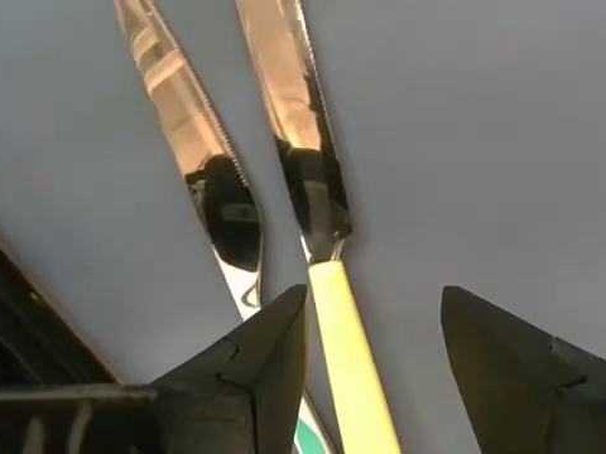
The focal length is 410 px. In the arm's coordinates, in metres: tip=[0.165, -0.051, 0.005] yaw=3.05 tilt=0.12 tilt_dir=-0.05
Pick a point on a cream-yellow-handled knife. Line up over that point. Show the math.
Cream-yellow-handled knife: at (309, 240)
Going straight down, the gripper lands at: (379, 275)
Gap right in the picture: about -0.019 m
Gap up in the picture: about 0.014 m
Picture right, in the arm's axes = (cos(yaw), sin(yaw)) = (cos(3.05), sin(3.05)) = (-0.996, 0.091)
Picture up, in the arm's axes = (-sin(yaw), cos(yaw)) = (-0.091, -0.996)
Move = gap right * picture right + gap up * picture up = -0.019 * (-0.996, 0.091) + 0.014 * (-0.091, -0.996) = (0.018, -0.016) m
Target = tip + move = (0.165, -0.051) + (0.018, -0.016) = (0.183, -0.067) m
Length of the move = sqrt(0.018^2 + (-0.016)^2) = 0.024 m
Lined up before the move (within 0.02 m)? 0.024 >= 0.02, so no
